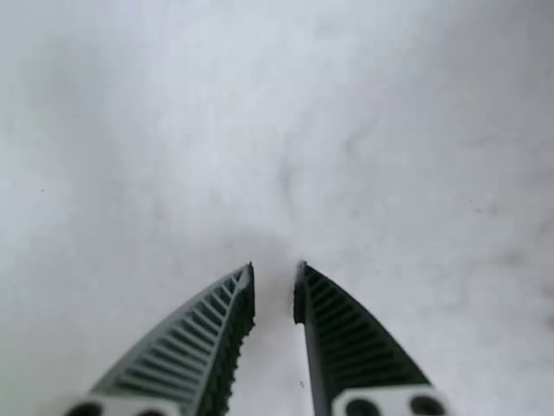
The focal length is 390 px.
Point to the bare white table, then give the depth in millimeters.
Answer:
(277, 104), 132 millimeters

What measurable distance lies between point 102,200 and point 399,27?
0.12 m

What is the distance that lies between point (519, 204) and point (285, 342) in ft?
0.28

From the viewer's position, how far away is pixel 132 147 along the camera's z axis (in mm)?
142

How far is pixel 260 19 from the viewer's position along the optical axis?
133mm

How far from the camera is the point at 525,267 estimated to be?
0.389ft

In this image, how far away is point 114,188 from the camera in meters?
0.14

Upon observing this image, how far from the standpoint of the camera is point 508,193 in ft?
0.39

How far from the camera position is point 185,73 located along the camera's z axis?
0.14 m

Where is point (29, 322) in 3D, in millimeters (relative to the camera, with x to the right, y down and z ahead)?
(-95, 44, 150)

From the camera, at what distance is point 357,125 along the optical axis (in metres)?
0.13

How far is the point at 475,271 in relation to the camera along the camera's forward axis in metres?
0.12

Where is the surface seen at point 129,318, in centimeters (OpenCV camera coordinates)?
(-5.3, 4.0, 14.2)

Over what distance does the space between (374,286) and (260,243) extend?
0.131 feet

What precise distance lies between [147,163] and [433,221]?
0.326 feet
